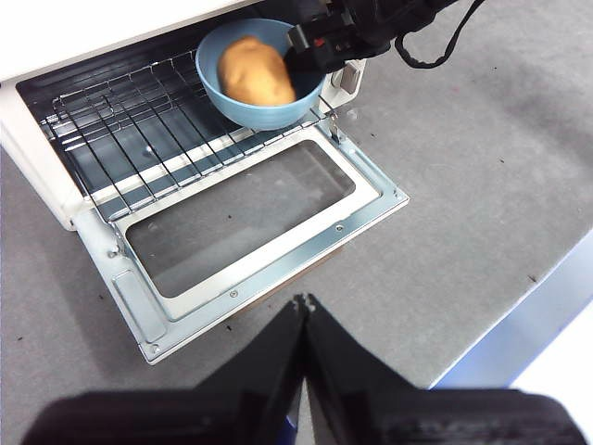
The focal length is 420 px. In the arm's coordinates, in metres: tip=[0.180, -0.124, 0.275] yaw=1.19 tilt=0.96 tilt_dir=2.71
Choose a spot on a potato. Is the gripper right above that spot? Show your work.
Potato: at (255, 70)
Going straight down, the gripper lands at: (285, 444)
Offset right in the picture ≈ -0.035 m
Offset up in the picture ≈ 0.287 m
Picture right, in the arm's axes = (cos(yaw), sin(yaw)) = (cos(1.19), sin(1.19)) = (0.372, 0.928)
Picture up, in the arm's axes = (-sin(yaw), cos(yaw)) = (-0.928, 0.372)
Move = offset right * picture right + offset up * picture up = -0.035 * (0.372, 0.928) + 0.287 * (-0.928, 0.372) = (-0.279, 0.074) m
New position = tip + move = (0.180, -0.124) + (-0.279, 0.074) = (-0.099, -0.050) m
Distance to move = sqrt((-0.279)^2 + 0.074^2) = 0.289 m
Lined up (within 0.02 m)? 0.289 >= 0.02, so no
